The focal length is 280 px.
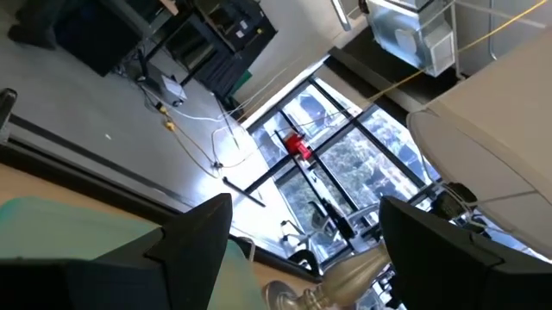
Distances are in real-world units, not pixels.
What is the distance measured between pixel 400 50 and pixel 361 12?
84.1 centimetres

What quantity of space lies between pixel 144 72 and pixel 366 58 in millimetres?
3115

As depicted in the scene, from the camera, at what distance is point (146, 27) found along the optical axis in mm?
2264

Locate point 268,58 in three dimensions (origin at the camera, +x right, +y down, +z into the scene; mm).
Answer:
(-154, -1548, 4350)

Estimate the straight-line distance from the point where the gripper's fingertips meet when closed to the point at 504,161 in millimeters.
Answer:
261

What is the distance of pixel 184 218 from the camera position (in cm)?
8.1

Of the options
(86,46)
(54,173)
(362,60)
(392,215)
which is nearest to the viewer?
(392,215)

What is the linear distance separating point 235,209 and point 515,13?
3216 millimetres

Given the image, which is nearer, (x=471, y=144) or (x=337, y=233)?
(x=471, y=144)

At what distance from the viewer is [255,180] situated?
3.40 meters

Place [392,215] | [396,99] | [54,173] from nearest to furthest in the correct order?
1. [392,215]
2. [54,173]
3. [396,99]

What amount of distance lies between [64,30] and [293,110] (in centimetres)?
315.3

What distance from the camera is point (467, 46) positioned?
3.22 m

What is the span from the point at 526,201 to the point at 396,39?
399.1 cm

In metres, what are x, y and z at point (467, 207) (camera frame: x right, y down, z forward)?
(0.245, 0.064, 0.358)

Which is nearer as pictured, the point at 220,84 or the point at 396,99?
the point at 396,99

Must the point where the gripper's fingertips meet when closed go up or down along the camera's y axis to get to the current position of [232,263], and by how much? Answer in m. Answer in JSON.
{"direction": "down", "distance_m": 0.118}

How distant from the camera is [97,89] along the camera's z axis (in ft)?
6.97

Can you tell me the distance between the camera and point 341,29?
443.8 centimetres

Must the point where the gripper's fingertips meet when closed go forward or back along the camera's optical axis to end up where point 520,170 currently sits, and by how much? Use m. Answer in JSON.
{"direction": "forward", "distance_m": 0.150}

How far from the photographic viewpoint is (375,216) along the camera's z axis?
3.50 m

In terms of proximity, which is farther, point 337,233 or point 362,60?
point 362,60

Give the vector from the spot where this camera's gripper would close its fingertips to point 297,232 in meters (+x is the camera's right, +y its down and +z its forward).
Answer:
(0.228, 0.941, 3.467)

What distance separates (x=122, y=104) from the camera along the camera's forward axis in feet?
7.49

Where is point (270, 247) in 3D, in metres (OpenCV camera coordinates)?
(-0.082, 0.899, 2.798)

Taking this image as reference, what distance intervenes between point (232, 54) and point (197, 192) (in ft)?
5.12

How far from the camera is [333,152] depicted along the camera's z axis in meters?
4.15
